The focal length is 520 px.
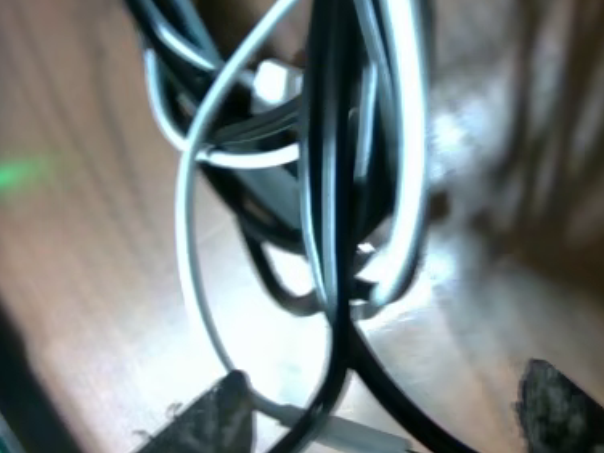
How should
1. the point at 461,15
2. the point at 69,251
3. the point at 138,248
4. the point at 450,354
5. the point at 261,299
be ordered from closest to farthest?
1. the point at 461,15
2. the point at 450,354
3. the point at 261,299
4. the point at 138,248
5. the point at 69,251

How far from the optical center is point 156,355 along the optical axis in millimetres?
202

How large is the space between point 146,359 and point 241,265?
7.1cm

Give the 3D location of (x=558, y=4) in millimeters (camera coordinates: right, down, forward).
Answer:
(48, -42, 91)

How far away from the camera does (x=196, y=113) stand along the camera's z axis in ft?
0.438

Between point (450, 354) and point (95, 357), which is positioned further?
point (95, 357)

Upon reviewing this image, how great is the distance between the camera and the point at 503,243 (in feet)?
0.361

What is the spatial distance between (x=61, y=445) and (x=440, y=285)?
22.2 centimetres

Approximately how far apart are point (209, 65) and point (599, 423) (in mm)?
111

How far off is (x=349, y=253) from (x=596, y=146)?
0.176 ft

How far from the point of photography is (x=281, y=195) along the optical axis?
0.430 feet

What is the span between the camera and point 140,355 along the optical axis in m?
0.207

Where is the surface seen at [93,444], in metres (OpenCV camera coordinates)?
(-0.093, 0.099, 0.250)

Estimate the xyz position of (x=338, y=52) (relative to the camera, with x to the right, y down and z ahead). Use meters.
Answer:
(0.006, -0.025, 0.076)

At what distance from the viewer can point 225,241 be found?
0.162m

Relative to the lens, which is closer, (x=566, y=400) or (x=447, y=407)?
(x=566, y=400)

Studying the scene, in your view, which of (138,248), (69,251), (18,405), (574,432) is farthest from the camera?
(18,405)

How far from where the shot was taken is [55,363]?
0.249 meters

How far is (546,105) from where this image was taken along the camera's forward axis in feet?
0.319

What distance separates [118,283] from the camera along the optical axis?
0.663ft

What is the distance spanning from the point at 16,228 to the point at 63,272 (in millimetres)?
31

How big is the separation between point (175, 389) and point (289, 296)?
0.078 m

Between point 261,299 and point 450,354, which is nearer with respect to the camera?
point 450,354
